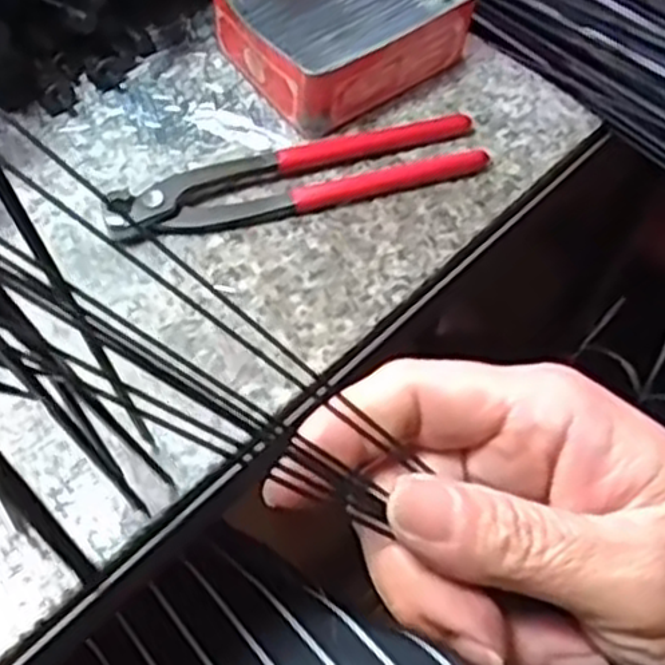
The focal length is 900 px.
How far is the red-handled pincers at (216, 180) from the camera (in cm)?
46.2
